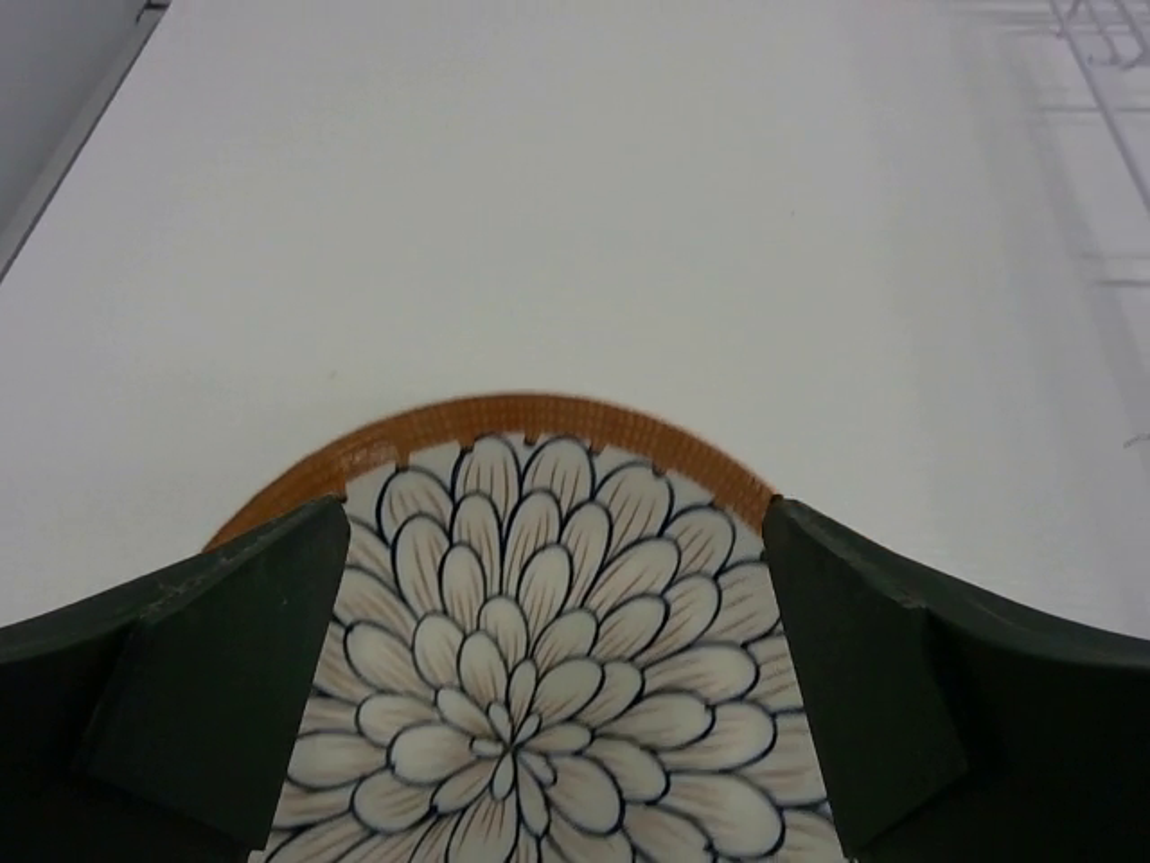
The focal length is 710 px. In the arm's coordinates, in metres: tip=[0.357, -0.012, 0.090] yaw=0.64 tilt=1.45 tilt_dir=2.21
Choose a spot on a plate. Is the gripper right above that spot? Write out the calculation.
Plate: pixel (557, 673)
Going straight down, the gripper lands at: (564, 631)
Offset right in the image ≈ -0.003 m
Offset up in the image ≈ -0.012 m
Image right, in the arm's axes = (cos(yaw), sin(yaw)) = (cos(0.64), sin(0.64)) = (0.802, 0.597)
Image up, in the arm's axes = (-sin(yaw), cos(yaw)) = (-0.597, 0.802)
Move = offset right × image right + offset up × image up = -0.003 × (0.802, 0.597) + (-0.012) × (-0.597, 0.802) = (0.005, -0.011) m
Goal = tip + move = (0.357, -0.012) + (0.005, -0.011) = (0.362, -0.023) m
Distance to move = √(0.005² + (-0.011)²) = 0.012 m
Lined up (within 0.02 m)? 0.012 < 0.02, so yes
